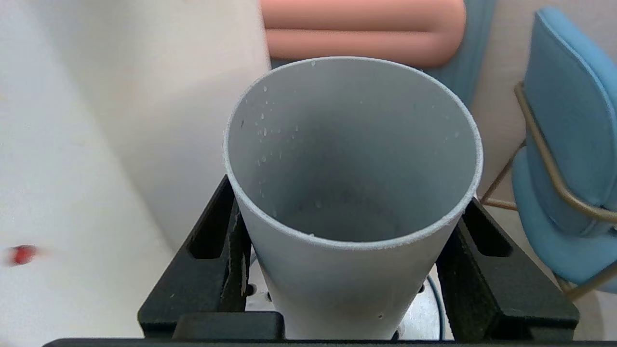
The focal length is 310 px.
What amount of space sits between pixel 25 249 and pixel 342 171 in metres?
0.141

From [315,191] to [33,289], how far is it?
142mm

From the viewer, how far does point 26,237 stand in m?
0.130

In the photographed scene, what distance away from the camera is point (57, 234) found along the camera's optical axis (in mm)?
134

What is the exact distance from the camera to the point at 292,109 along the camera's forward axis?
119mm

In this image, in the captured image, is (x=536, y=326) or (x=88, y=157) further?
(x=88, y=157)

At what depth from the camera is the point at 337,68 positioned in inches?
4.45

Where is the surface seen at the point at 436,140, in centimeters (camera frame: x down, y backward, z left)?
(-1.3, -10.8, -4.3)

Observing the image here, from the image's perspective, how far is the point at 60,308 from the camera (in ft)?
0.523

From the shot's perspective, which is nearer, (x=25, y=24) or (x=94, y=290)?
(x=25, y=24)

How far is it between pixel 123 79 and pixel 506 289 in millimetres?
142

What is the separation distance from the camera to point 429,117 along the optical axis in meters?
0.107

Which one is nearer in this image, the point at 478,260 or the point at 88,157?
the point at 478,260

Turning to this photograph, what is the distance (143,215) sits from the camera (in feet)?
0.479

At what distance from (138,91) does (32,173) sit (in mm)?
49

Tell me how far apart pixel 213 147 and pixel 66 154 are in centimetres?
6.2

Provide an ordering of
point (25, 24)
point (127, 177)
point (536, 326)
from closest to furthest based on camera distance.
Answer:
1. point (536, 326)
2. point (25, 24)
3. point (127, 177)

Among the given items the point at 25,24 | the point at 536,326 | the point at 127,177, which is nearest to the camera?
the point at 536,326

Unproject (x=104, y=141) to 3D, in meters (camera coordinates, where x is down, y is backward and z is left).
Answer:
(-0.014, -0.123, 0.080)

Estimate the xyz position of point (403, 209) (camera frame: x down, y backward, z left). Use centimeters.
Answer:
(1.4, -13.8, -4.1)

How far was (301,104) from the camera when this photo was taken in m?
0.120

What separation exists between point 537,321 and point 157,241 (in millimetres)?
153

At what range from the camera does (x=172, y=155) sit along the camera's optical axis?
14.6 centimetres
